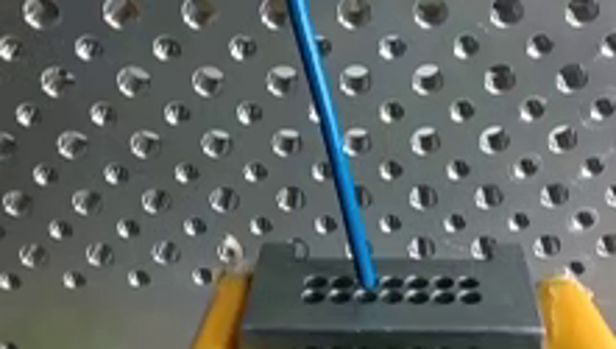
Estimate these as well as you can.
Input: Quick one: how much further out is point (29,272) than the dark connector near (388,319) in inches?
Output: roughly 6.3 inches
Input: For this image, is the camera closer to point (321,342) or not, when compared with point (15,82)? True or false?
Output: true
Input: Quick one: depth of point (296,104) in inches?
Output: roughly 9.3 inches
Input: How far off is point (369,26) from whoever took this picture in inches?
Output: roughly 8.7 inches
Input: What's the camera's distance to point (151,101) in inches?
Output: roughly 9.3 inches
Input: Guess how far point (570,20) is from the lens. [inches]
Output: roughly 8.6 inches
